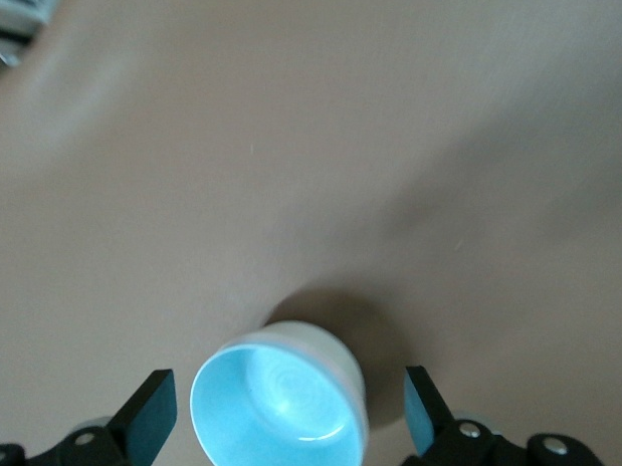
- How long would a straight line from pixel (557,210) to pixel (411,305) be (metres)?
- approx. 0.105 m
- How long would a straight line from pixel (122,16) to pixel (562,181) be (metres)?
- approx. 0.312 m
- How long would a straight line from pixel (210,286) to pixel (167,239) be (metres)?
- approx. 0.051 m
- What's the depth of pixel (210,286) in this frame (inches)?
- approx. 12.0 in
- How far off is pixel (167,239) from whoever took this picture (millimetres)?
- approx. 308 mm
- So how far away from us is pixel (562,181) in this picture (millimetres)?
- approx. 215 mm
